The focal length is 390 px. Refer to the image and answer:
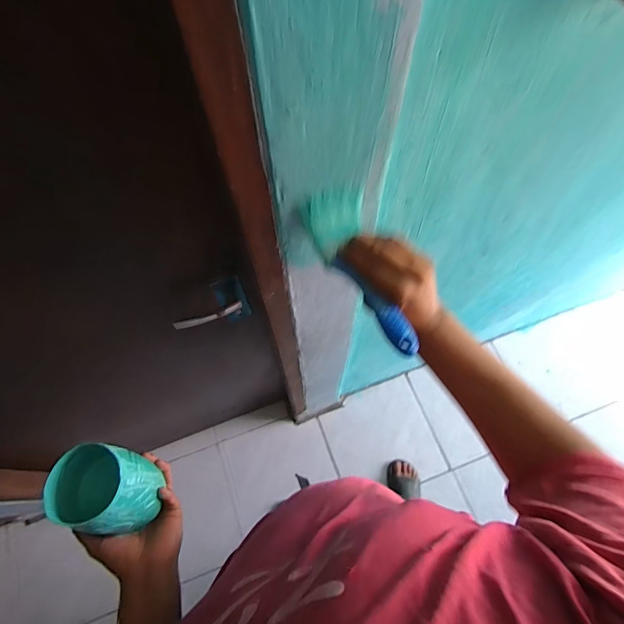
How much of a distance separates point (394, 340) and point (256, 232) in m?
0.193

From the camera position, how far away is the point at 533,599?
0.704ft

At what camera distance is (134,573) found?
0.434 metres

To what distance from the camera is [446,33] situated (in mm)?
324

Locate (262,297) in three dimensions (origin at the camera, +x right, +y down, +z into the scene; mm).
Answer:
(-72, -22, 576)

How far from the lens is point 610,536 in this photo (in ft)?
0.862

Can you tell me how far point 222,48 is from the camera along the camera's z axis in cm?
26.1

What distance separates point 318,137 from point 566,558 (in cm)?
35.8

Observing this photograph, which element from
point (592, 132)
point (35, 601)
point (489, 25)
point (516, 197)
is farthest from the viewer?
point (35, 601)

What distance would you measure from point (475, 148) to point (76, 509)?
24.89 inches

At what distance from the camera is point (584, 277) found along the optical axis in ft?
4.003

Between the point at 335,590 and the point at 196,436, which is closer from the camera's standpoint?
the point at 335,590

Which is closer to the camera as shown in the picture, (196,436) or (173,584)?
(173,584)

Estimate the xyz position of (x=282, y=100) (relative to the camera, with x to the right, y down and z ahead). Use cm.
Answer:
(-2.3, -16.6, 30.9)

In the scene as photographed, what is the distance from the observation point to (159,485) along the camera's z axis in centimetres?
47.0

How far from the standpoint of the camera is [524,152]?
20.21 inches

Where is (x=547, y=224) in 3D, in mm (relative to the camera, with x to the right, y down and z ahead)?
(458, -170, 763)

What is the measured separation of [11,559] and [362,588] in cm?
156.7

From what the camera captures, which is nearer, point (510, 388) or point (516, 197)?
point (510, 388)

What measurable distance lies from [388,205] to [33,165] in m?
0.573

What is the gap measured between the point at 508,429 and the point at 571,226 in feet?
1.939

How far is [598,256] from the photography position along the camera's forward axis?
1090 mm

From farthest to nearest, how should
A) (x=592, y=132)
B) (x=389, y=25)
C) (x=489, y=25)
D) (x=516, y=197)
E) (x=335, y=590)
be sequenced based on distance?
(x=516, y=197)
(x=592, y=132)
(x=489, y=25)
(x=389, y=25)
(x=335, y=590)
